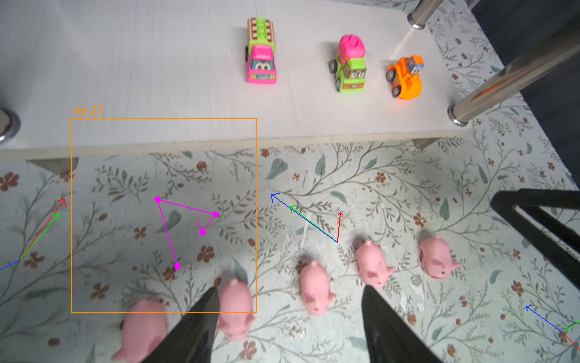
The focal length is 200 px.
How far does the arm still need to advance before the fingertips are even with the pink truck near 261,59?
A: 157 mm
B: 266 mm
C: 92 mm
A
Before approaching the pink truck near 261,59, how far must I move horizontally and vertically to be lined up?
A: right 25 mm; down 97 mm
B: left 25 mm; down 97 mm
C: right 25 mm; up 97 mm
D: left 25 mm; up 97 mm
D
